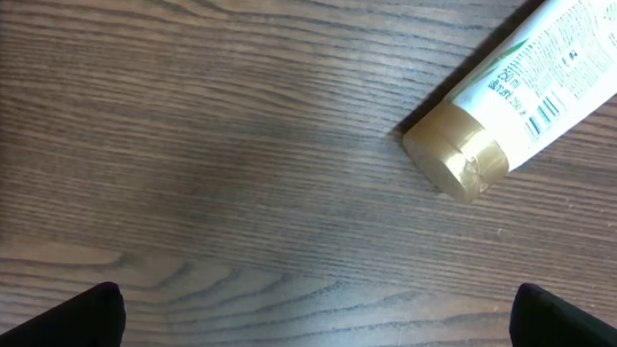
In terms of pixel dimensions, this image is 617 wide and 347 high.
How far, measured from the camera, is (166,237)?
232 mm

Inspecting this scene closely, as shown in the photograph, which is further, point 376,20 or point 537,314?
point 376,20

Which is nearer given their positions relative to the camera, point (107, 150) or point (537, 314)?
point (537, 314)

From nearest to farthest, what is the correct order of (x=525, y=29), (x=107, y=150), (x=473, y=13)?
(x=525, y=29) → (x=473, y=13) → (x=107, y=150)

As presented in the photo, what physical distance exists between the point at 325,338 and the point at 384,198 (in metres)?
0.099

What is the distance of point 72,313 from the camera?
0.080 metres

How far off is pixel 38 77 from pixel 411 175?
0.227 metres

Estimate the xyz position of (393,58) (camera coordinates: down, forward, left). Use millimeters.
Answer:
(-65, 209, -48)

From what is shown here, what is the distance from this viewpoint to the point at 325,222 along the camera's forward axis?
226 millimetres

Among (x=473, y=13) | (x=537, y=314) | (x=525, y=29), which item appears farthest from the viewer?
(x=473, y=13)

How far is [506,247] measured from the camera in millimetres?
224

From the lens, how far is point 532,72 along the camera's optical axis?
169mm

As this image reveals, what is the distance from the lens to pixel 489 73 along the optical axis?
0.568 ft

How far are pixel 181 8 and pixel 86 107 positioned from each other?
0.081 m

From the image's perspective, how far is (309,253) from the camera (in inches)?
9.03

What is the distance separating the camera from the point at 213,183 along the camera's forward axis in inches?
8.84

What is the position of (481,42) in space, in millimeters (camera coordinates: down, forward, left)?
(-73, 205, -97)

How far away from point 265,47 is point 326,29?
0.119 feet

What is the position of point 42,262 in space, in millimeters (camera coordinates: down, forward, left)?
(57, 238, 170)

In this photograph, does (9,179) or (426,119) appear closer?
(426,119)

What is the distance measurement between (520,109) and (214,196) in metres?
0.170

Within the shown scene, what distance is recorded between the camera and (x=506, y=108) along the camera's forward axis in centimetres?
16.7

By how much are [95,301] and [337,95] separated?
0.528 feet
